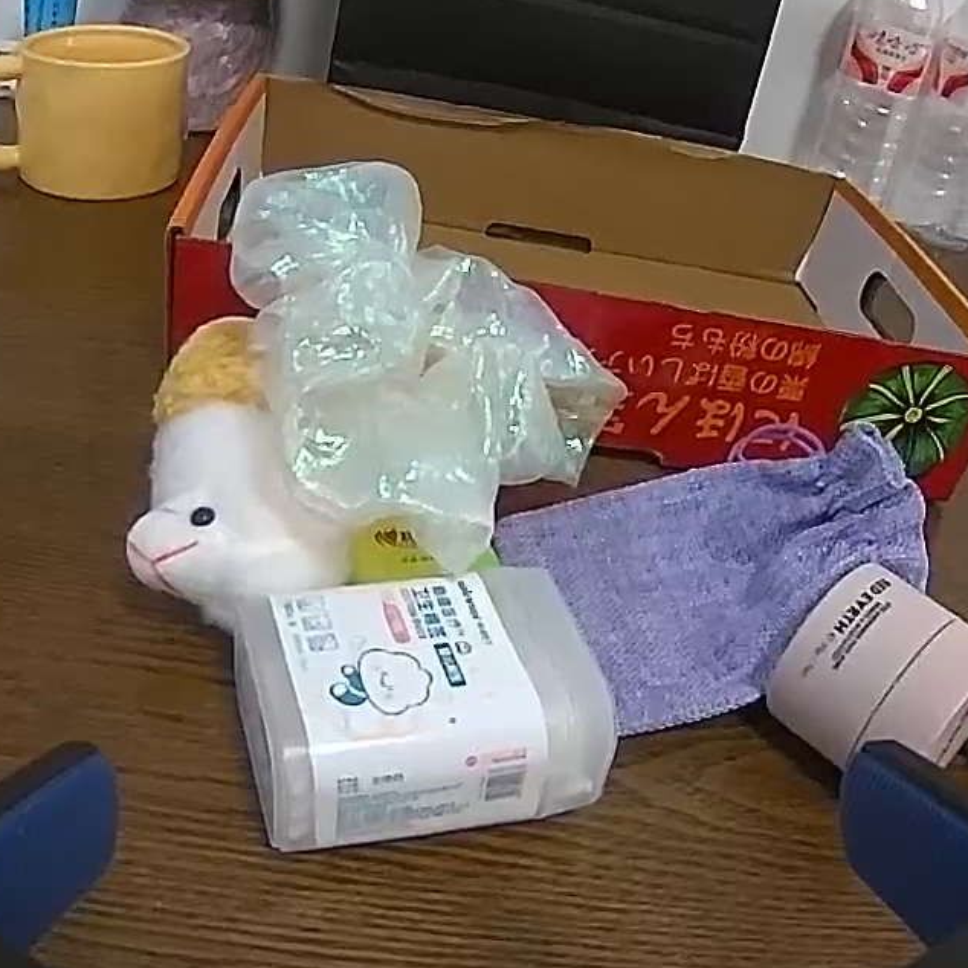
Input: will need to grip the white plastic container @ x=435, y=703, how wide is it
Use cm.
Output: 8.7cm
Input: The cardboard box @ x=800, y=351 is how far from the white plastic container @ x=435, y=703 in cm?
Output: 22.3cm
Input: How far is the cardboard box @ x=800, y=351 from me, looking through this camera in cm?
Output: 41.1cm
